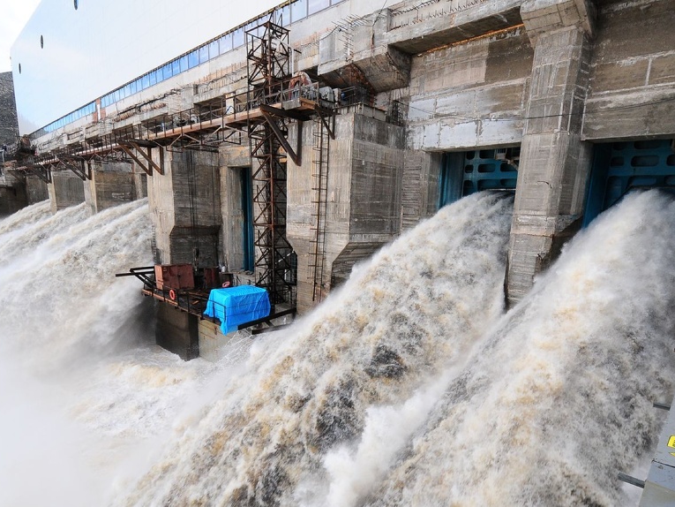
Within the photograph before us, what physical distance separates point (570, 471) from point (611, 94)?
911 centimetres

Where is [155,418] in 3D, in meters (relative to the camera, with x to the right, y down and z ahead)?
(-5.63, 5.17, 11.99)

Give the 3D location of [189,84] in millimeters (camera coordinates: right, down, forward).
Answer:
(-9160, -10619, 23780)

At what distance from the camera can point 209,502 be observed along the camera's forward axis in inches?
280

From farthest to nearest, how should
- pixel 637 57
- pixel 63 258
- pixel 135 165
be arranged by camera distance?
1. pixel 135 165
2. pixel 63 258
3. pixel 637 57

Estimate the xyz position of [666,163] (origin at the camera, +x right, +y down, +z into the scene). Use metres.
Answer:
(8.90, -2.42, 9.15)

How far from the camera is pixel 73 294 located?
1749 centimetres

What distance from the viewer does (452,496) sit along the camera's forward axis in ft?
15.8

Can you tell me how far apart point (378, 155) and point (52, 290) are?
618 inches

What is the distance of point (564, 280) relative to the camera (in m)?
7.60

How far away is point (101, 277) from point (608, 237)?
66.1ft

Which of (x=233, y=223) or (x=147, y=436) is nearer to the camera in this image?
(x=147, y=436)

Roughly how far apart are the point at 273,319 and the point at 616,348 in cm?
1050

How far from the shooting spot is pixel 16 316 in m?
16.8

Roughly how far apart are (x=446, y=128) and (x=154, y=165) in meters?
13.3

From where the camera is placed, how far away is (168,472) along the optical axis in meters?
8.20

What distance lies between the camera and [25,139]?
5022 cm

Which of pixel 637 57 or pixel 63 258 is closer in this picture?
pixel 637 57

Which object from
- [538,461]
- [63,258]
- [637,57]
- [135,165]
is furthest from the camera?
[135,165]

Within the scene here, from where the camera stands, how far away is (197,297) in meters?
15.1

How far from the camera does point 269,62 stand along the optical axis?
16438 millimetres

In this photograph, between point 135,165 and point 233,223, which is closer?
point 233,223

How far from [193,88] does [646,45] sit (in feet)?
71.9
